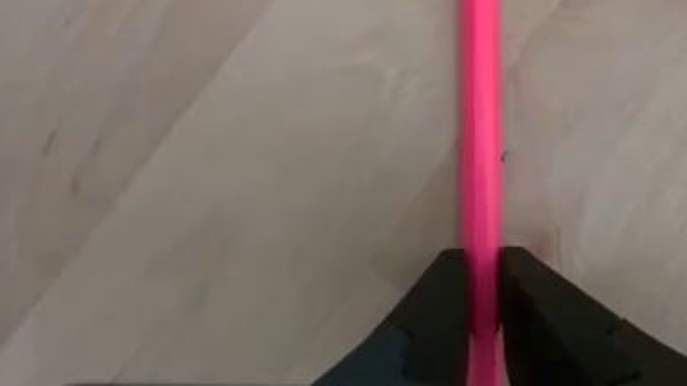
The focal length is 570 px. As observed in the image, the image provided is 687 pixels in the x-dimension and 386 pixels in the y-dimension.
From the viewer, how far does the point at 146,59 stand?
10.9 centimetres

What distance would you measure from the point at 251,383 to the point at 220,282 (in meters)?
0.019

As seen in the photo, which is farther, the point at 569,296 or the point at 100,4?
the point at 100,4

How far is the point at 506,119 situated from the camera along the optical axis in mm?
101

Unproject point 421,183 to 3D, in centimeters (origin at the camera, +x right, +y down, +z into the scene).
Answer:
(1.5, -0.2, 10.3)

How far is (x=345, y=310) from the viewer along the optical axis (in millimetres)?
104

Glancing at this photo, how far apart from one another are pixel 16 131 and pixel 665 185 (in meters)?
0.120

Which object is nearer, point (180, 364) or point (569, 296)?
point (569, 296)

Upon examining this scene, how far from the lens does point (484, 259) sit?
10.0 cm

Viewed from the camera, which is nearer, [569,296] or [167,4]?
[569,296]

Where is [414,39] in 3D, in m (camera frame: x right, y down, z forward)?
(0.013, -0.029, 0.103)

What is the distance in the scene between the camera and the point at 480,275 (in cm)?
10.0

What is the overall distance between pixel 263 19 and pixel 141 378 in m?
0.069

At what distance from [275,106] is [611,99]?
0.063 meters

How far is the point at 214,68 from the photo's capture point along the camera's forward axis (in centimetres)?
10.8

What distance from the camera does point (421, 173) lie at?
0.103 metres

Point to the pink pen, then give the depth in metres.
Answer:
(479,65), 0.099 metres

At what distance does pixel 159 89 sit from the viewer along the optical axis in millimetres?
109
